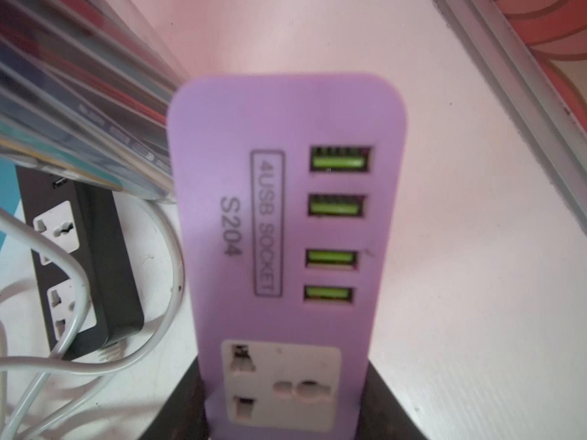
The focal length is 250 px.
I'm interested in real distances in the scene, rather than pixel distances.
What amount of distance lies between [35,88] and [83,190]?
122 millimetres

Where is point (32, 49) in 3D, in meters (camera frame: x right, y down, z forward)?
(-0.080, -0.049, 0.070)

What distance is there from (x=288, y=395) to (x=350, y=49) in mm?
195

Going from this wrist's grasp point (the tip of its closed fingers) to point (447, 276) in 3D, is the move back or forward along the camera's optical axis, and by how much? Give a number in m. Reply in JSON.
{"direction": "forward", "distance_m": 0.060}

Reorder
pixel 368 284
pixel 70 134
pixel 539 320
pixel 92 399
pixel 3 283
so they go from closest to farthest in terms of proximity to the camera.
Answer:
pixel 368 284
pixel 70 134
pixel 539 320
pixel 92 399
pixel 3 283

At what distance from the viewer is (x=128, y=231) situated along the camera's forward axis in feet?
0.61

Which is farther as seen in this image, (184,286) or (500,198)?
(184,286)

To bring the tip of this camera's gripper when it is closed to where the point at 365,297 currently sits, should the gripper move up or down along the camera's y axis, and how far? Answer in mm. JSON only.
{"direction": "up", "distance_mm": 33}

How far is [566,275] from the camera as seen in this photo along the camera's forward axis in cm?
14.8

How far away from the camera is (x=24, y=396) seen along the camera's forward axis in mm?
142

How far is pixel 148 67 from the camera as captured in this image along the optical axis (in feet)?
0.35

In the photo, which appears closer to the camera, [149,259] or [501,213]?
[501,213]

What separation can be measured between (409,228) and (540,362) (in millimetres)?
94

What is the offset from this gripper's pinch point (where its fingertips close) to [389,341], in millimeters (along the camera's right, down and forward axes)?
(64, 19, 61)

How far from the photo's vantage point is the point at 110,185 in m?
0.13

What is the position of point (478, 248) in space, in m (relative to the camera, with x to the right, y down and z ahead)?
(0.109, 0.016, 0.154)

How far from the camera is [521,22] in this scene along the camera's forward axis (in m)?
0.18

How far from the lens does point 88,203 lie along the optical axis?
0.17 meters

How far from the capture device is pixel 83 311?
149 millimetres

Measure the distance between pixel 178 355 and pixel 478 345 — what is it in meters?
0.19

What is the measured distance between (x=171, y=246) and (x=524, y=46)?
0.884 ft

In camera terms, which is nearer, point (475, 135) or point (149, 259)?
point (475, 135)

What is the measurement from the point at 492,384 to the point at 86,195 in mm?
285

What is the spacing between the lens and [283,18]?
0.18 meters

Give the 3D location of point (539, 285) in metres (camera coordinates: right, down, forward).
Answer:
(0.138, 0.034, 0.149)

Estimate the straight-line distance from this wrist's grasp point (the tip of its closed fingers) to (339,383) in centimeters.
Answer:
3.2

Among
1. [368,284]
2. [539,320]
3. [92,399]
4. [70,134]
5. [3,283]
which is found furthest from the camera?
[3,283]
